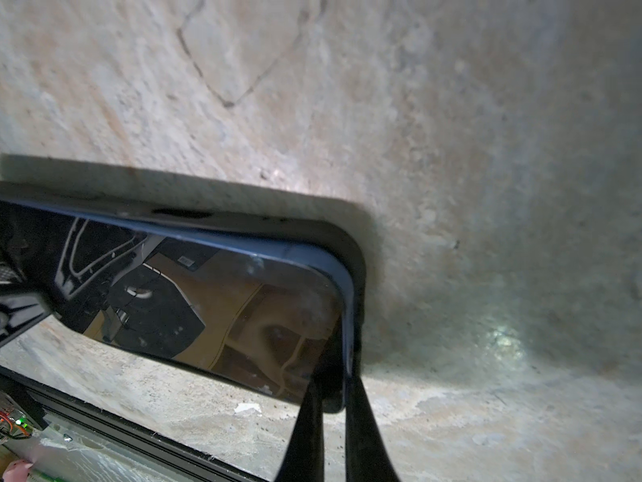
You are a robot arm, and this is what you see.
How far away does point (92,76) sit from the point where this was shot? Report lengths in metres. 0.076 metres
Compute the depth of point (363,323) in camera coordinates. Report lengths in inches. 3.5 inches
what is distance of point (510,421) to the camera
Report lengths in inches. 3.5 inches
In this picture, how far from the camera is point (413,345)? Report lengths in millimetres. 86 millimetres
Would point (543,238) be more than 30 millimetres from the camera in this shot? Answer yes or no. yes
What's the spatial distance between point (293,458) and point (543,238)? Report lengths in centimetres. 7.2 centimetres
